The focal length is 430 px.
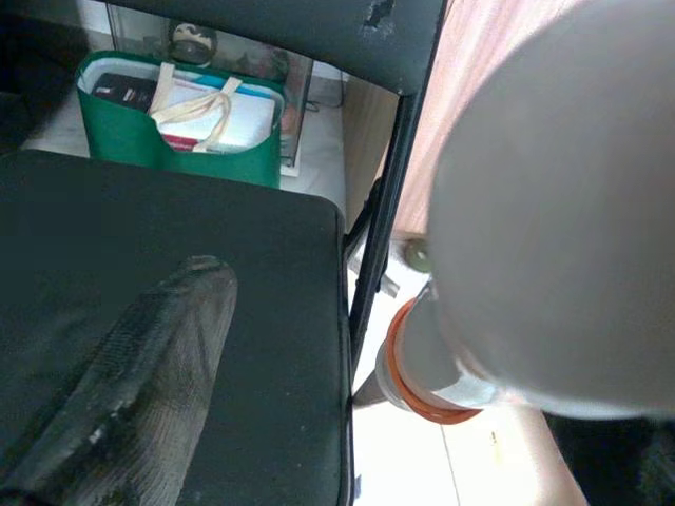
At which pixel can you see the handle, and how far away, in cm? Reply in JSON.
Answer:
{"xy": [192, 109], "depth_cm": 82.8}

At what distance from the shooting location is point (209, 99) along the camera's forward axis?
33.37 inches

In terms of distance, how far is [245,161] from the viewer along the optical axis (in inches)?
31.08

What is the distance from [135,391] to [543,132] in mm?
76

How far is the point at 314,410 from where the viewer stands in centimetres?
35.9

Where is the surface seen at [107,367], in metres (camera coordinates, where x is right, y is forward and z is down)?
(-0.034, 0.061, 0.016)

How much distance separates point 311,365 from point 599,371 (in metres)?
0.340

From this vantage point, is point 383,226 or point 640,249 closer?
point 640,249

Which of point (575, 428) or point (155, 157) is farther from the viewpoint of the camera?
point (155, 157)

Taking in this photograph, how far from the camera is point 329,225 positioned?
1.646ft

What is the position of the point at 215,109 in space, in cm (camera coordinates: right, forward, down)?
(-24.9, 84.4, -29.0)

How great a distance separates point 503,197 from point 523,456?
0.874m

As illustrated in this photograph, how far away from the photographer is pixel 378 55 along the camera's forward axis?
343 millimetres

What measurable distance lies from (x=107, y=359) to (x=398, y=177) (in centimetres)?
35.2

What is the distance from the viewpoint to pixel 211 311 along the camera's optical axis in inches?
3.23

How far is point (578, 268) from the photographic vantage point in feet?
0.238

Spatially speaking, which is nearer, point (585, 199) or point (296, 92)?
point (585, 199)

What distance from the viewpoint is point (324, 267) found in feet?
1.507
